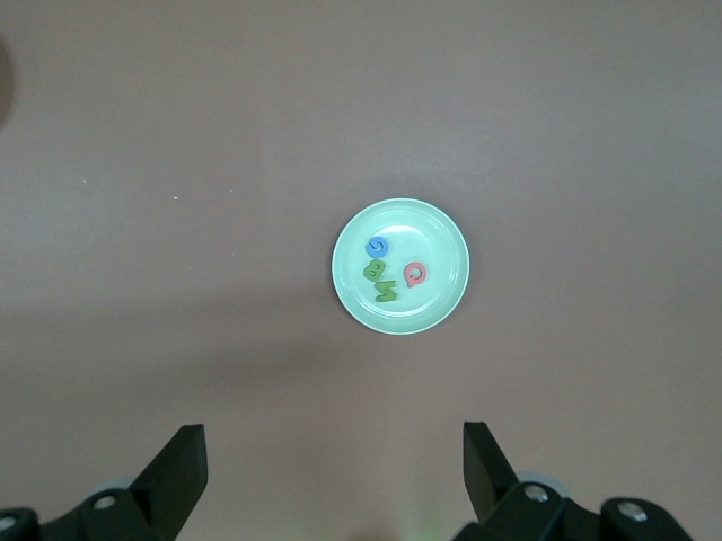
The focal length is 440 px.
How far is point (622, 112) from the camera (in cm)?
62.2
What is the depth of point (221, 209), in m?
0.638
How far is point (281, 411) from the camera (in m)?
0.678
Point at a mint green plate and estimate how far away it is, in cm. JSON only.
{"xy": [399, 262], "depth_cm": 64.7}
